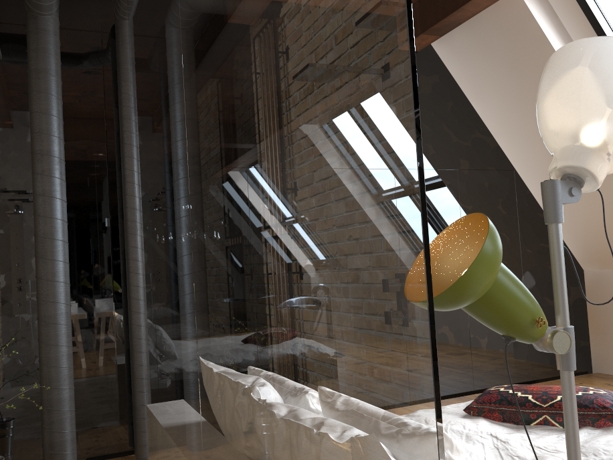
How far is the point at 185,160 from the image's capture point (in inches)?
83.7

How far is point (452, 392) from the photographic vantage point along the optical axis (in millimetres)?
5169

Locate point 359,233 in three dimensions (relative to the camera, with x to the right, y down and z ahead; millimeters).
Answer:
(83, 5, 934)

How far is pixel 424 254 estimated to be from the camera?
0.77 metres

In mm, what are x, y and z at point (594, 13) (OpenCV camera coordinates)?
(2080, -1560, 4285)

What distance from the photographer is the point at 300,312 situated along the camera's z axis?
117cm

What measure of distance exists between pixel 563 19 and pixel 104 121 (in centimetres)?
349

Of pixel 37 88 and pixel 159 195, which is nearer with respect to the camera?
pixel 159 195

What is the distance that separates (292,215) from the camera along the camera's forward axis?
1.19 m

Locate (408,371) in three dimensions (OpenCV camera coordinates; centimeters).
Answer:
(14, 19, 82)

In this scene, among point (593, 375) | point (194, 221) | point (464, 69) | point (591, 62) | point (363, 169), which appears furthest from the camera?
point (593, 375)

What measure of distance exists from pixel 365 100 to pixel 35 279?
348 cm

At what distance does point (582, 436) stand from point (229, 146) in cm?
210

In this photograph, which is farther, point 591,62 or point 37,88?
point 37,88

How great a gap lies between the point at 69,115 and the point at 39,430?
213 centimetres

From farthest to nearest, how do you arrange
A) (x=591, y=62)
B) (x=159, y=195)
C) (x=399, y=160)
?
(x=159, y=195) > (x=591, y=62) > (x=399, y=160)

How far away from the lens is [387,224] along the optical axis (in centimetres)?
86

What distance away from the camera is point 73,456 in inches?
148

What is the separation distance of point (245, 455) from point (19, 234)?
9.90 feet

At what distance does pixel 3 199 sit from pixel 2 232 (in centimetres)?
22

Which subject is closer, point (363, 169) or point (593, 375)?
point (363, 169)

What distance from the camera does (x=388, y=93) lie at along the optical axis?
84 cm

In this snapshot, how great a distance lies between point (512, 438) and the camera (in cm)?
262
